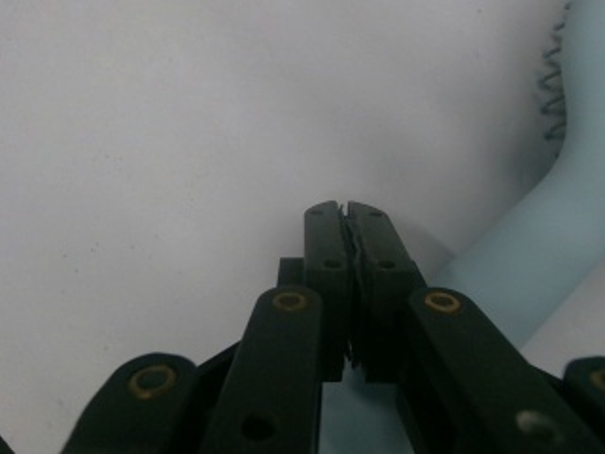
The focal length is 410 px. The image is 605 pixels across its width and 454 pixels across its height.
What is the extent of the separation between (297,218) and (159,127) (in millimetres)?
53

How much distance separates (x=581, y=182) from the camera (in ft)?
0.285

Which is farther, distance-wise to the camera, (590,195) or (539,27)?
(539,27)

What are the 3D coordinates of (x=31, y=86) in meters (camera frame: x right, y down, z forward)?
(-0.091, -0.047, 0.138)

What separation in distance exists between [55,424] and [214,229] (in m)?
0.077

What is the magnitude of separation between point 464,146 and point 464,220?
0.071ft

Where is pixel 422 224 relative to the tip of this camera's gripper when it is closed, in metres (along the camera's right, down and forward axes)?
(0.024, -0.007, 0.005)

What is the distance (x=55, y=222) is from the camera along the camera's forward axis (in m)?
0.132

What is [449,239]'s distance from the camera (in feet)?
0.379

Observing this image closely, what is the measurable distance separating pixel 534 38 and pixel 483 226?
0.058 meters

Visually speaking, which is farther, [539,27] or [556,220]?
[539,27]

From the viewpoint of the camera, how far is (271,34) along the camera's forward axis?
5.10 inches

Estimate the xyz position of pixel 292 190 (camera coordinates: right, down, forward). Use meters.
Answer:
(-0.003, -0.011, 0.123)

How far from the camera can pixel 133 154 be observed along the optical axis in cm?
13.1

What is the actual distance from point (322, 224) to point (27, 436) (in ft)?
0.376

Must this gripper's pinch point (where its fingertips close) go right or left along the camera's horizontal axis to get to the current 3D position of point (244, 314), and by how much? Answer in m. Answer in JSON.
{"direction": "left", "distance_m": 0.028}

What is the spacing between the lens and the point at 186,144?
12.9cm

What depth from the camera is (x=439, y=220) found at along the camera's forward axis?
0.382 ft

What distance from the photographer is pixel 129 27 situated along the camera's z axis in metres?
0.136

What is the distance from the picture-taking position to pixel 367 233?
88mm

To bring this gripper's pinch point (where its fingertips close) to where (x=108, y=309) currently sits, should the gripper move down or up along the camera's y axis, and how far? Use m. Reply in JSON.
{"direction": "down", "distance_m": 0.019}

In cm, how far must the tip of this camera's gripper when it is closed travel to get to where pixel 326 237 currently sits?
2.6

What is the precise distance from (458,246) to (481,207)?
0.043 feet

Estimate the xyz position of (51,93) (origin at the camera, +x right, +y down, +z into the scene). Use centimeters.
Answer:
(-8.3, -4.4, 13.7)
